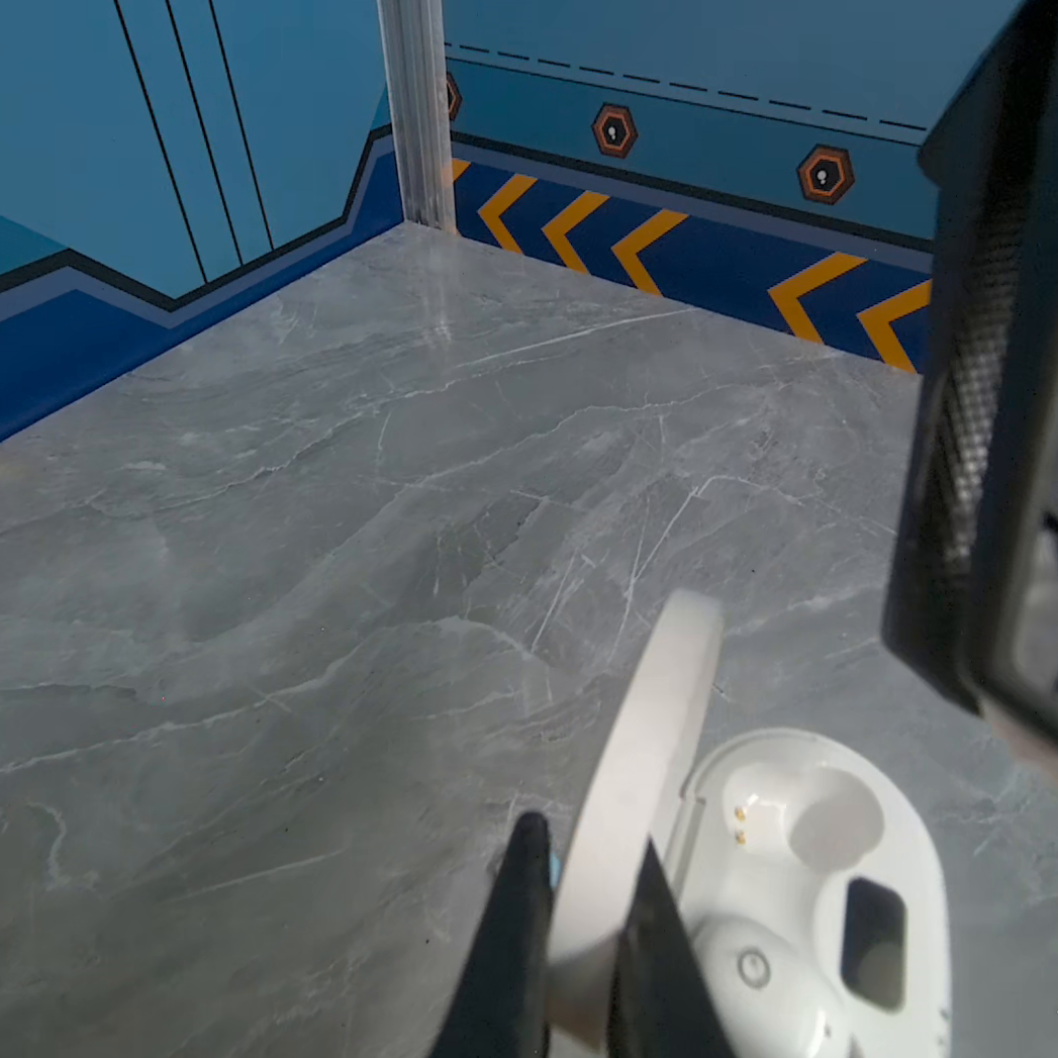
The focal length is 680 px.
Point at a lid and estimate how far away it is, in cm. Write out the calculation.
Position in the image: (641, 773)
Endpoints: (558, 1025), (700, 594)
Apparent size = √((700 - 558)² + (1025 - 594)²) = 454 px
Actual size ≈ 5.4 cm
Depth = focal length · actual size / apparent size = 680 · 5.4 / 454 = 8.1 cm
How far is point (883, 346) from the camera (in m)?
0.619
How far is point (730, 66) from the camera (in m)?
0.564
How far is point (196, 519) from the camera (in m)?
0.398
